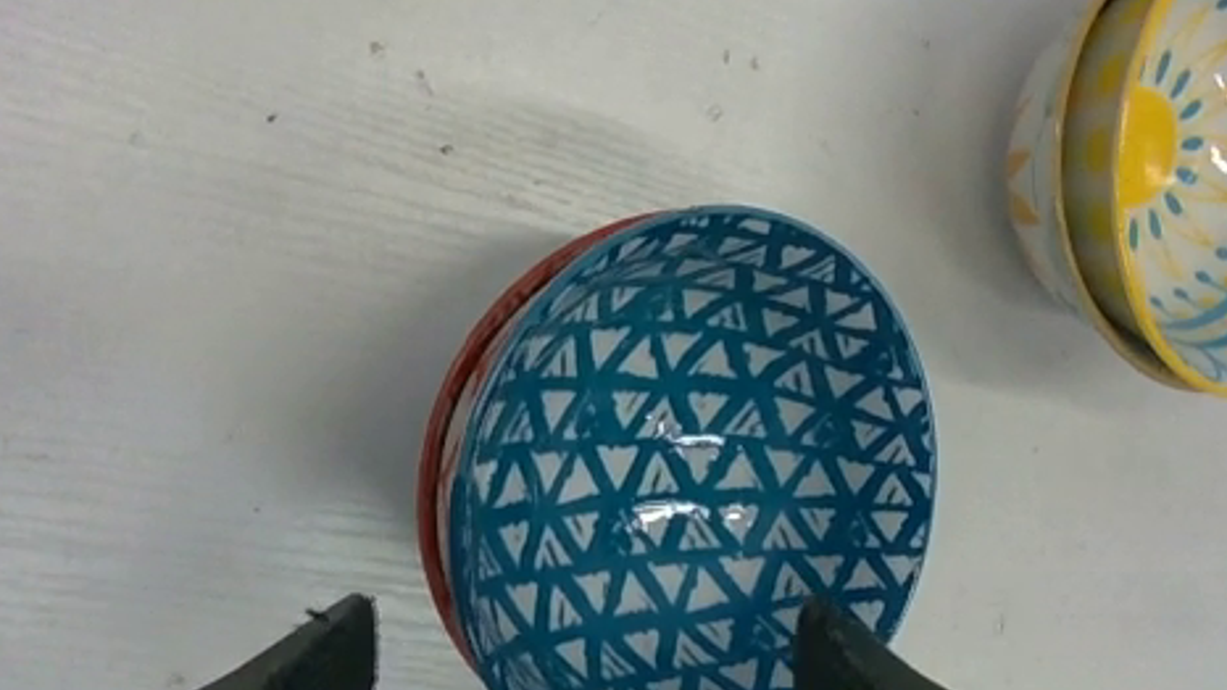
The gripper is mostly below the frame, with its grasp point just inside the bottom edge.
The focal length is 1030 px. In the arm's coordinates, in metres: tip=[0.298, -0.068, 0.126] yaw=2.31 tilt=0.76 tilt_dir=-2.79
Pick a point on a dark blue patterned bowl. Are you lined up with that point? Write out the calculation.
Dark blue patterned bowl: pixel (699, 446)
Spot straight below the gripper: (469, 564)
Offset right in the picture ≈ 0.062 m
Offset up in the picture ≈ 0.021 m
Picture right, in the arm's axes = (cos(yaw), sin(yaw)) = (cos(2.31), sin(2.31)) = (-0.674, 0.739)
Picture up, in the arm's axes = (-sin(yaw), cos(yaw)) = (-0.739, -0.674)
Move = offset right × picture right + offset up × picture up = 0.062 × (-0.674, 0.739) + 0.021 × (-0.739, -0.674) = (-0.057, 0.032) m
Goal = tip + move = (0.298, -0.068) + (-0.057, 0.032) = (0.241, -0.036) m
Distance to move = √((-0.057)² + 0.032²) = 0.065 m
Lined up (within 0.02 m)? 0.065 ≥ 0.02, so no
